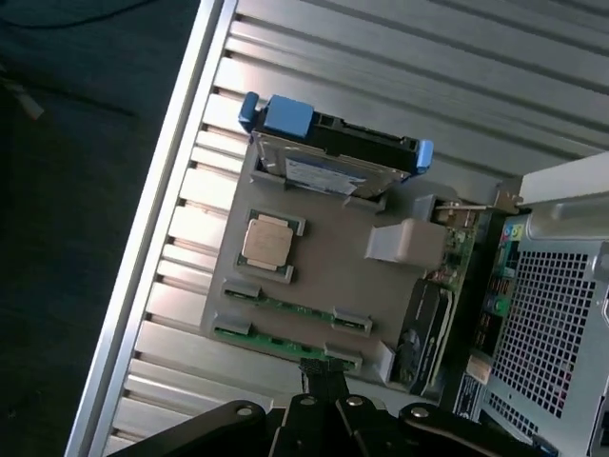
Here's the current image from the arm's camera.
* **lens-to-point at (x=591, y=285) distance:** 24.6cm
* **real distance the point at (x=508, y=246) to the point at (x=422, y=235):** 16.3cm
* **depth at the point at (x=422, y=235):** 23.8cm
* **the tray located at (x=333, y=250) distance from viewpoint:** 37.4cm
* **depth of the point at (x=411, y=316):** 33.5cm
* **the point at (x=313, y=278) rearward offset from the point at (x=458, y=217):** 5.7cm
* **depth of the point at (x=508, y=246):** 35.0cm
